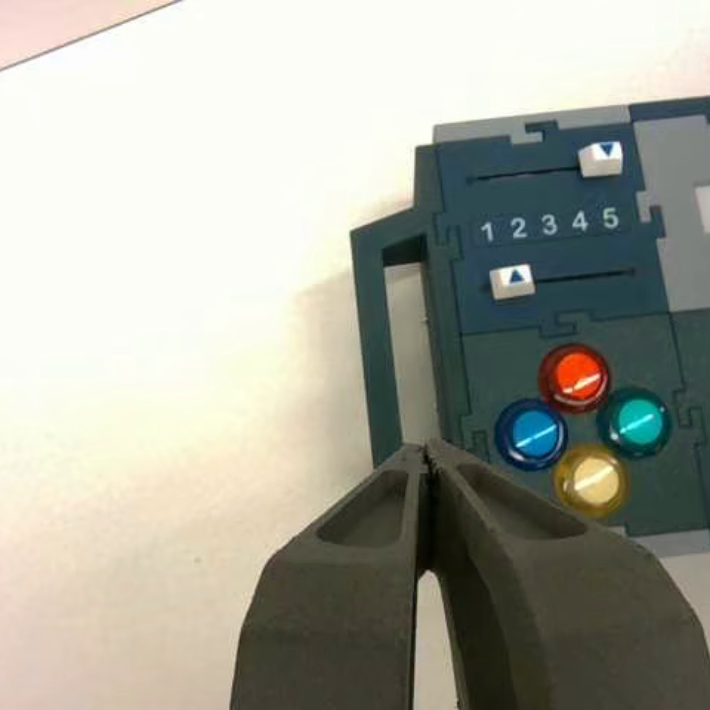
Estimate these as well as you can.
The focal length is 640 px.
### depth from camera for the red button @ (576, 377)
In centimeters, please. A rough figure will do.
29cm

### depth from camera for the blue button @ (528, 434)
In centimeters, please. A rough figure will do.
28cm

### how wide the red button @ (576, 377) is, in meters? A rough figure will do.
0.03m

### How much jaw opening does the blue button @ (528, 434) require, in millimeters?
31mm

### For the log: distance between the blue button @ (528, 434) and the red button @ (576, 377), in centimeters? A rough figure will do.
3cm

